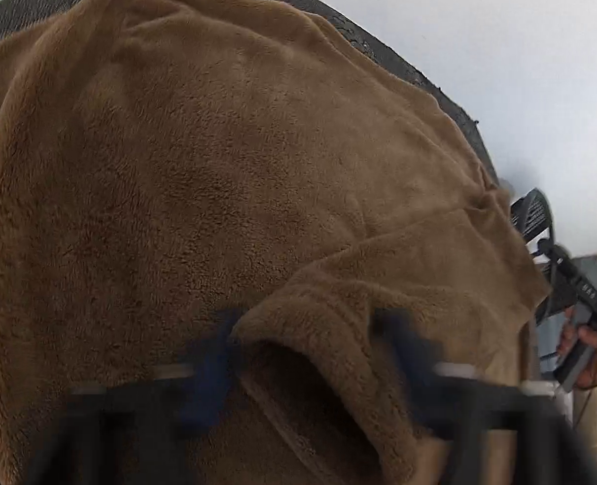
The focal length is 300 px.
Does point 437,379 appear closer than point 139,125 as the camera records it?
Yes

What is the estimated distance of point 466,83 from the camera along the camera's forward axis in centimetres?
47.9

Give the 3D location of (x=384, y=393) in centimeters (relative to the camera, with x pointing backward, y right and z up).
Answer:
(-9.1, 2.9, -5.1)

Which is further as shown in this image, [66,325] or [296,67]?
[296,67]

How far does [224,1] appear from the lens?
0.164 m

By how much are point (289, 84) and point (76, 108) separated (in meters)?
0.141

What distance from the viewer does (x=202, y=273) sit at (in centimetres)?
12.1

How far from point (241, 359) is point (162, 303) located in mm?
37

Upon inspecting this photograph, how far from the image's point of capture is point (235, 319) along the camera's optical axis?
11.2 centimetres

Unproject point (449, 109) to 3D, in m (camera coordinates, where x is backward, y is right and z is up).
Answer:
(-0.485, 0.286, 0.254)

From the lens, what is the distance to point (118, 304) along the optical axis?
9.7 centimetres

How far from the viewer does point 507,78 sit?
440mm

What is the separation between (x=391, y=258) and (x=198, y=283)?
4.23 inches

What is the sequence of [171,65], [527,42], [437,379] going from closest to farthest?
1. [437,379]
2. [171,65]
3. [527,42]

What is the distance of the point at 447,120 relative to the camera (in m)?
0.333

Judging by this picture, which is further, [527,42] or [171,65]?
[527,42]

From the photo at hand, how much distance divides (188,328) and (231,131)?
0.101 meters

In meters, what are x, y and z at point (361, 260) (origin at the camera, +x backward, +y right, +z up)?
(-0.156, 0.033, -0.010)

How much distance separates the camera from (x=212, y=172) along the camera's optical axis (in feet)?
0.449

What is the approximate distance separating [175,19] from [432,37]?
44.7 cm

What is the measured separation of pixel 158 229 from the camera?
0.114 metres

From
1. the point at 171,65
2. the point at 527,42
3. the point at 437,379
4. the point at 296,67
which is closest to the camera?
the point at 437,379

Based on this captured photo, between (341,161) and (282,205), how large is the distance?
0.063 meters
